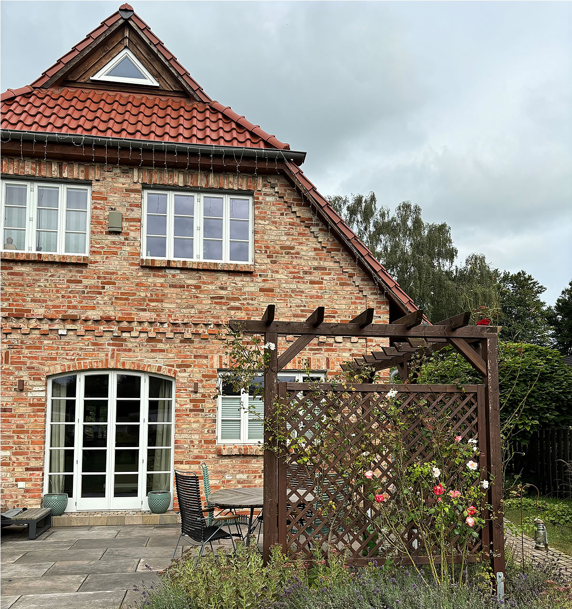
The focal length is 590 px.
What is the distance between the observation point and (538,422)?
11.5 metres

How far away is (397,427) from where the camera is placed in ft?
16.2

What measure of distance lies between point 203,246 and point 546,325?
705 centimetres

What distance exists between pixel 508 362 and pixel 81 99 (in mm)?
7759

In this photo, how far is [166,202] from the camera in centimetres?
914

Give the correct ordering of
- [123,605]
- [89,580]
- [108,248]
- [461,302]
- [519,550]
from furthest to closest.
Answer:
[461,302] → [108,248] → [519,550] → [89,580] → [123,605]

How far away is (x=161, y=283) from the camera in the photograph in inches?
349

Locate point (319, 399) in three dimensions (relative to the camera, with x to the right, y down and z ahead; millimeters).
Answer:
(279, 790, 4895)

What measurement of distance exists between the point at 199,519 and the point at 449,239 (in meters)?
21.7

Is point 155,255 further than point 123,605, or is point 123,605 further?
point 155,255

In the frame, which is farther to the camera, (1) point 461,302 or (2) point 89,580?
(1) point 461,302

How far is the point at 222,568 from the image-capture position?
4508 millimetres

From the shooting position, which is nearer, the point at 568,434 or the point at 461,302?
the point at 568,434

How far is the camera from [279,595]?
4312mm

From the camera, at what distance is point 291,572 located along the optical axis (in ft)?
14.6

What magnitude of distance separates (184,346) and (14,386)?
8.03 ft

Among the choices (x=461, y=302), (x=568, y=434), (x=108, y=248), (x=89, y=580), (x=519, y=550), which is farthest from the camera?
(x=461, y=302)

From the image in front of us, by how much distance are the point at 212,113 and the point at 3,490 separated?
6742 millimetres

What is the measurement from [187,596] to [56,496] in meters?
4.77

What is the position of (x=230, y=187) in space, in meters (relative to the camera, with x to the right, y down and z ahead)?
(-0.86, -1.82, 9.19)

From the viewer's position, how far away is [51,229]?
880 centimetres

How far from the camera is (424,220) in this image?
88.0ft

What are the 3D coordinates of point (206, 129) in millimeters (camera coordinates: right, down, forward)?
(-1280, -2830, 9523)
